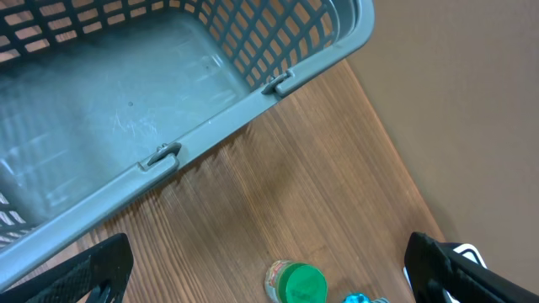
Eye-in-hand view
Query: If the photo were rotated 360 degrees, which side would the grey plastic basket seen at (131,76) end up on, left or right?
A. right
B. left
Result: B
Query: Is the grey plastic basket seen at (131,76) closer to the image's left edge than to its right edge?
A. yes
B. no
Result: A
